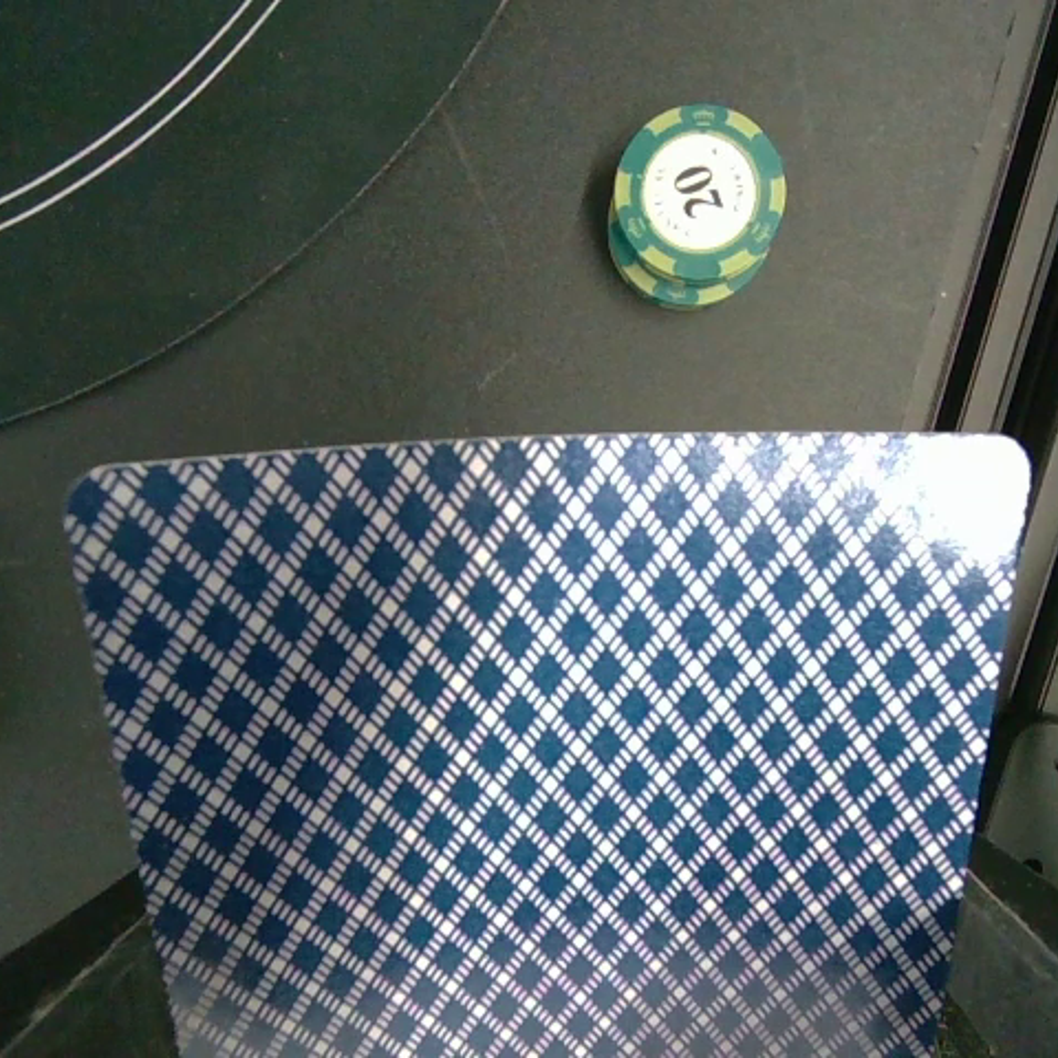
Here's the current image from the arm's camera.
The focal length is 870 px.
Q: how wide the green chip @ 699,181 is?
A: roughly 0.039 m
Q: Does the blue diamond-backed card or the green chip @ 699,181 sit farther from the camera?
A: the green chip
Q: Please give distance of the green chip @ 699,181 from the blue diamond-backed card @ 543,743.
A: roughly 0.167 m
